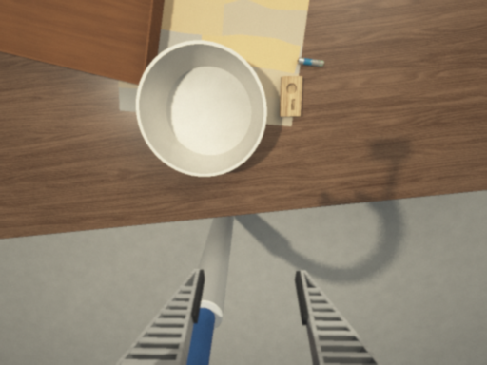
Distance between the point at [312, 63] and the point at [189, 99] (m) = 0.227
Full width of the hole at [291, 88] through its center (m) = 0.018
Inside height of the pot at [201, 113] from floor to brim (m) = 0.080
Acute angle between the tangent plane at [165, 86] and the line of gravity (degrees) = 17
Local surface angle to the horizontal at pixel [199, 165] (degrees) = 78
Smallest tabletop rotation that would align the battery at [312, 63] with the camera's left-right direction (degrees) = 7
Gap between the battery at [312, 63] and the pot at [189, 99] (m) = 0.092
